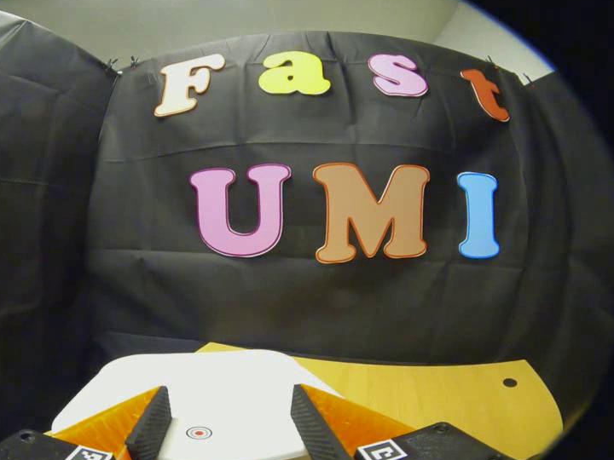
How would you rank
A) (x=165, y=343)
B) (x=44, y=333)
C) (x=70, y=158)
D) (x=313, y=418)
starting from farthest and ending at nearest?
(x=165, y=343), (x=70, y=158), (x=44, y=333), (x=313, y=418)

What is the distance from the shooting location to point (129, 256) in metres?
0.745

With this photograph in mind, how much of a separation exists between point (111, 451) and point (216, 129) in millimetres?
881

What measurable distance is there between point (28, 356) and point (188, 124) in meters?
0.956

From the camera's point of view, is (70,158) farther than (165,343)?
No

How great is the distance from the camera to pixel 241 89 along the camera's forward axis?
775mm

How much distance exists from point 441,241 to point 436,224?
0.054 m

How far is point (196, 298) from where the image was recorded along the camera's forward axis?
2.490ft

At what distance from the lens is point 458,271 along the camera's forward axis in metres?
0.693

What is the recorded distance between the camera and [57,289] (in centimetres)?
51.7

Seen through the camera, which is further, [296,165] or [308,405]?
[296,165]

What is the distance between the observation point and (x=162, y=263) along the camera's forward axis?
2.478 ft

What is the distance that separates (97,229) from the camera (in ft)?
2.370

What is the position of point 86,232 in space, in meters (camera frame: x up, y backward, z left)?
(0.016, -0.683, 0.725)

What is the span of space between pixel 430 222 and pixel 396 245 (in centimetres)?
12.8

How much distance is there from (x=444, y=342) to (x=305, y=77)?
1.014 meters

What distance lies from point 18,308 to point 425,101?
132.4cm

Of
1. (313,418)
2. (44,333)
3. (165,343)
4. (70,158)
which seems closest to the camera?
(313,418)

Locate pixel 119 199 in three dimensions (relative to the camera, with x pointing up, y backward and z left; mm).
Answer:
(139, -750, 619)

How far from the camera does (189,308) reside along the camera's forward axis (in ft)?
2.500

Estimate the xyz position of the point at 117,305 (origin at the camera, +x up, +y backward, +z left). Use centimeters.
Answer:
(-29.5, -73.6, 65.4)

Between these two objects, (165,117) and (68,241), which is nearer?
(68,241)

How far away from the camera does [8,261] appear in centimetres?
33.9
